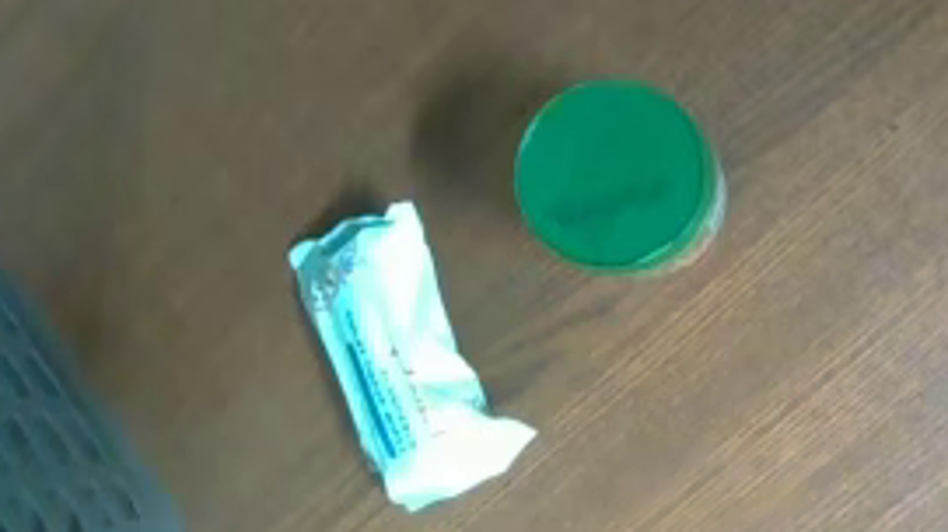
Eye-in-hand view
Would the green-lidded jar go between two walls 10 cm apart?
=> Yes
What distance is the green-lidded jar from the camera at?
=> About 38.9 cm
